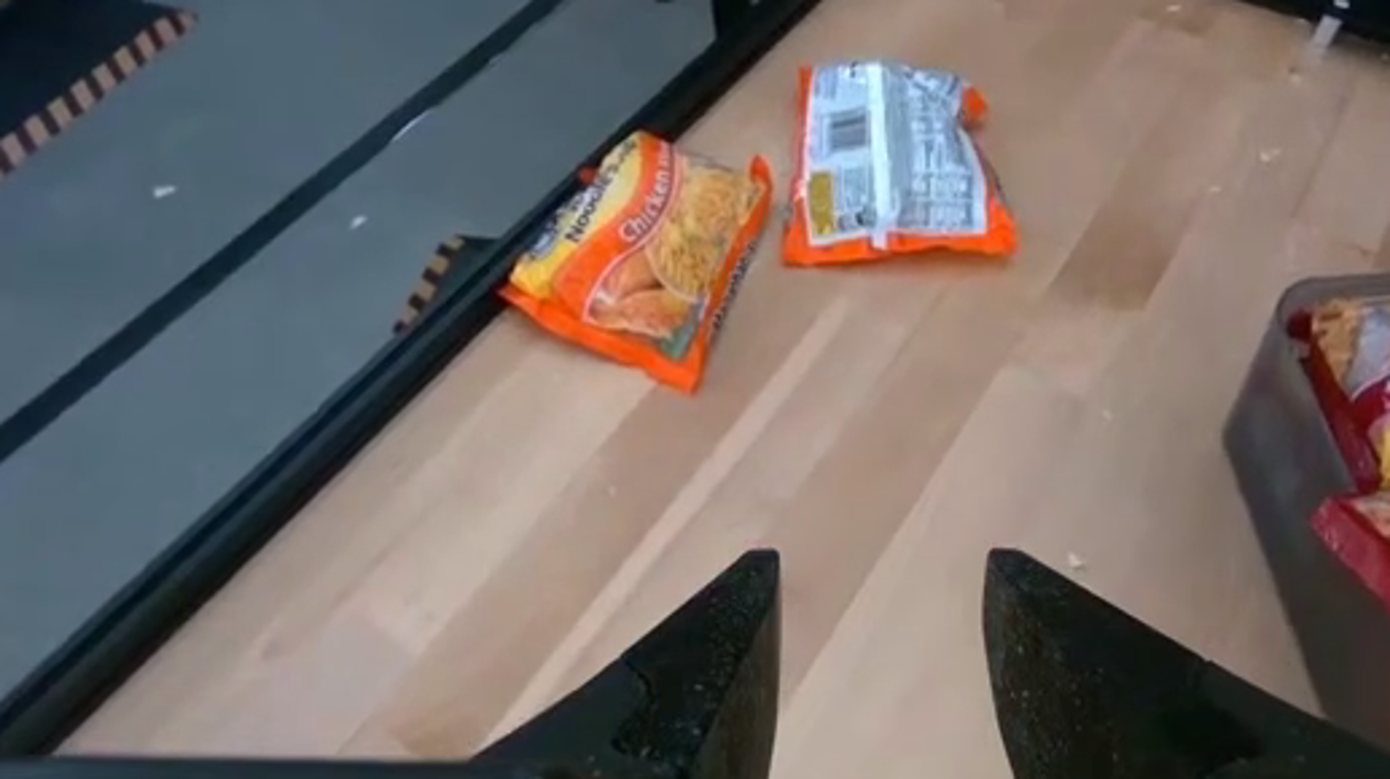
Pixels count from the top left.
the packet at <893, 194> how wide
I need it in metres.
0.103
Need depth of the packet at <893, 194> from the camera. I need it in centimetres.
46.6
